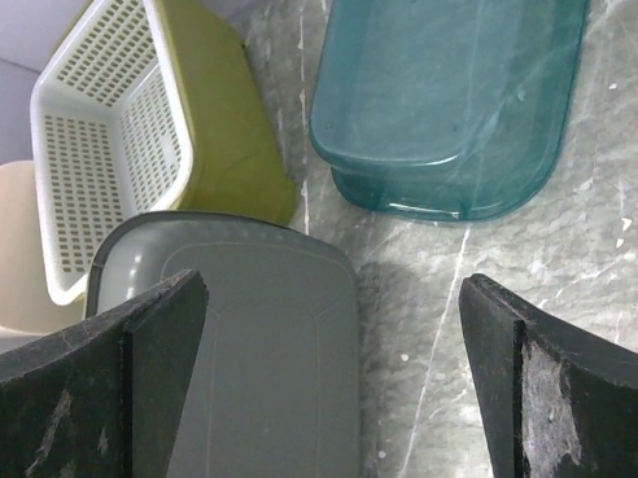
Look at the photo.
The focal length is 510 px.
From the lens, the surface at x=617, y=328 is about 374 millimetres away.
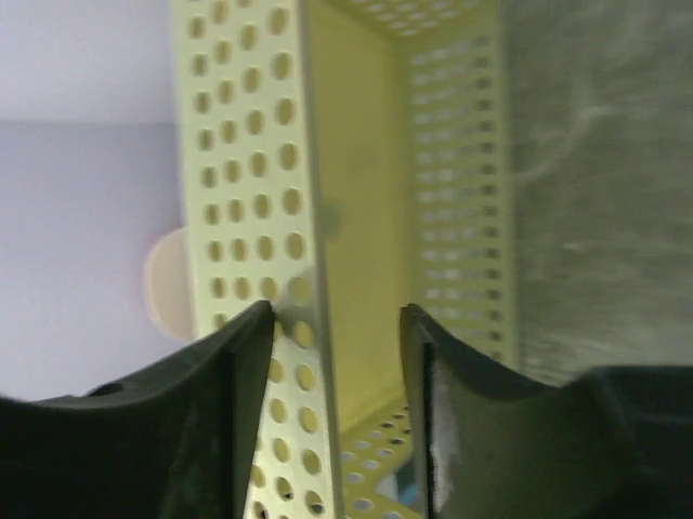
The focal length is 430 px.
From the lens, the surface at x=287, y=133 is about 131 millimetres away.
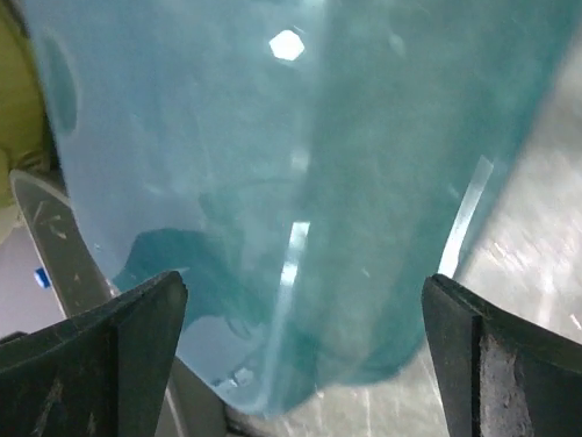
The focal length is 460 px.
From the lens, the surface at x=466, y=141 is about 181 millimetres away.
